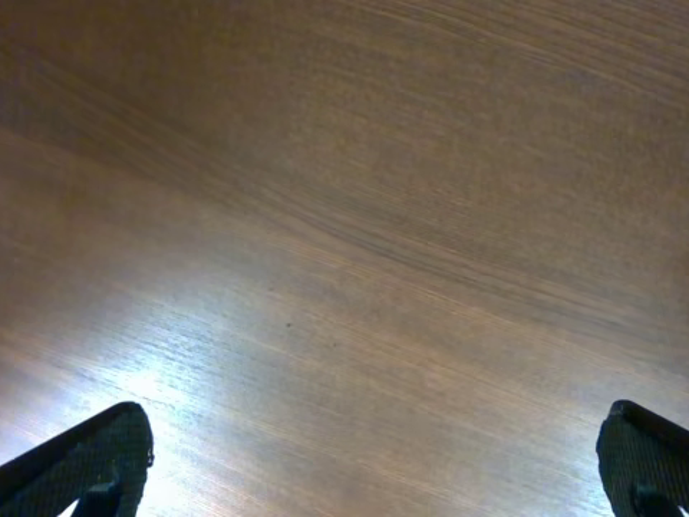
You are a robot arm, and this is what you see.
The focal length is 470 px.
Q: If I'm looking through this camera, how far away is the surface at 600,25? (in centimeters) Just the number.
A: 29.1
Q: Work out how far the surface at 300,455 is from the camera's viewpoint. (in centimeters) Just the number.
A: 41.0
Q: Distance between the surface at 300,455 and the surface at 121,328 please
(in centimeters) Just the number.
A: 19.4
Q: What's the z-distance of the surface at 546,269 from the camera? (in centimeters) Just the number.
A: 32.9
